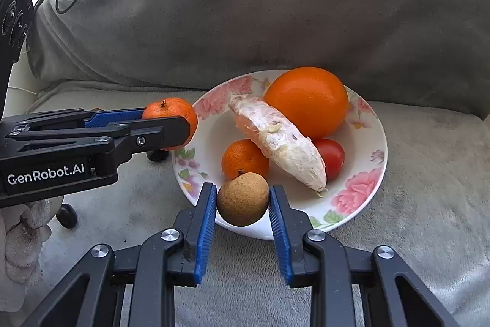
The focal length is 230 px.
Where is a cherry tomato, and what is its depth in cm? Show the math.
Pixel: (331, 157)
Endpoints: (325, 138), (339, 175)
Span in pixels = sqrt((339 - 325)**2 + (175 - 138)**2) = 40 px
Physical span ~ 3.0 cm
Depth = focal length * physical span / span in pixels = 230 * 3.0 / 40 = 17.2 cm
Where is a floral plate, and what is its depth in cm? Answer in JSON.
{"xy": [363, 195], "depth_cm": 13.6}
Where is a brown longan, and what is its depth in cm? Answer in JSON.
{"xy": [243, 202], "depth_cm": 10.7}
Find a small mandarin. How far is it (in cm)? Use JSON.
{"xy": [244, 157], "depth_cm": 16.9}
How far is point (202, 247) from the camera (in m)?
0.074
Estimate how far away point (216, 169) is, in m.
0.191
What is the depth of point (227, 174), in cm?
17.3
